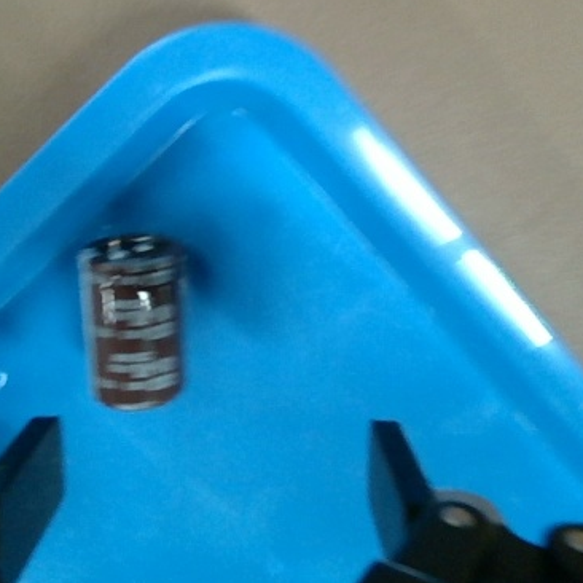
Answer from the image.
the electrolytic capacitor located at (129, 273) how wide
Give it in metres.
0.026 metres
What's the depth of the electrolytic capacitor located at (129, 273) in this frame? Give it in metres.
0.163 metres
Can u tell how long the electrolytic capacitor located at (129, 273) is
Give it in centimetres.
4.7 centimetres
